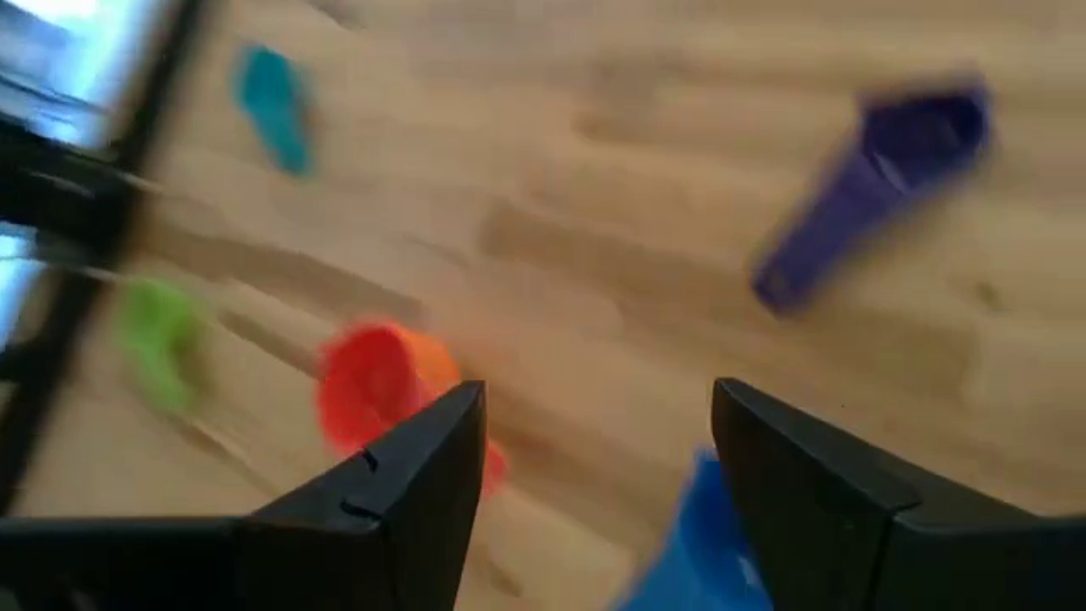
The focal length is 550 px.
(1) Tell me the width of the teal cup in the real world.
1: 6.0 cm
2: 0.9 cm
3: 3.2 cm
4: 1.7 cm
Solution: 1
